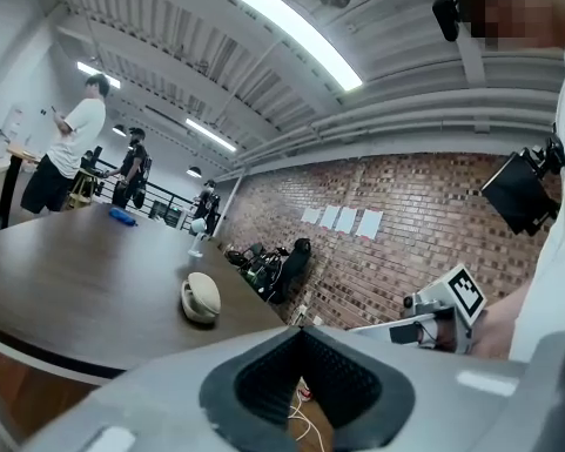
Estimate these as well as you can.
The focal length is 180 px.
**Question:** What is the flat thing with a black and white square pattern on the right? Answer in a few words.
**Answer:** A square visual marker tag

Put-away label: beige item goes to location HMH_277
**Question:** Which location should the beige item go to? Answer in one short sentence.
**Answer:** The beige item should go to location HMH_277.

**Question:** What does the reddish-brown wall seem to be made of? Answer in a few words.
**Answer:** Bricks

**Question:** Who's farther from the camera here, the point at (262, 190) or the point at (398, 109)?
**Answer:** the point at (262, 190)

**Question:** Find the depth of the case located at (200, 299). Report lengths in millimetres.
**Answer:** 336 mm

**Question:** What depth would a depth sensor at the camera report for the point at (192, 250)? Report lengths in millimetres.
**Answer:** 795 mm

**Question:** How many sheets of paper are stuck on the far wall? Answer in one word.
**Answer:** Four

